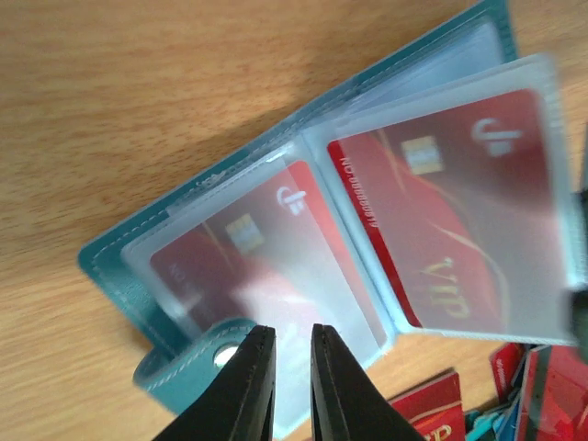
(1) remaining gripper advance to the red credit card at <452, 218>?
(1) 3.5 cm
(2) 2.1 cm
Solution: 2
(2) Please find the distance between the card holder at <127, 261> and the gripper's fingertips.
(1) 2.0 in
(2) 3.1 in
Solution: 1
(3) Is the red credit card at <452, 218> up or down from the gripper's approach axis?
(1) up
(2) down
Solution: 1
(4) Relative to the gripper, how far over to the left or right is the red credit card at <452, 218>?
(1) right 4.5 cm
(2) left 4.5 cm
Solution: 1
